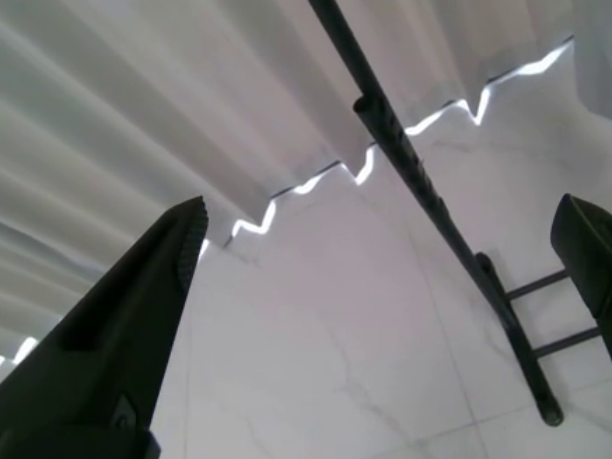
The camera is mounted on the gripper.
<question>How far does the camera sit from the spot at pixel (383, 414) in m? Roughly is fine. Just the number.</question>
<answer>1.06</answer>
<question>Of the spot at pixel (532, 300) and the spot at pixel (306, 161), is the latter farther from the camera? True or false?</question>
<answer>True</answer>
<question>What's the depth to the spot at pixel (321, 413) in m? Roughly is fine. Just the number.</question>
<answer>1.14</answer>
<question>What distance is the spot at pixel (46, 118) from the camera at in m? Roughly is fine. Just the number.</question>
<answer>1.17</answer>
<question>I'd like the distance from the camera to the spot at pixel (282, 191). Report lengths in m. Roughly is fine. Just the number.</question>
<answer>1.60</answer>
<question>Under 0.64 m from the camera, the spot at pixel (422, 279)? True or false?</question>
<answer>False</answer>
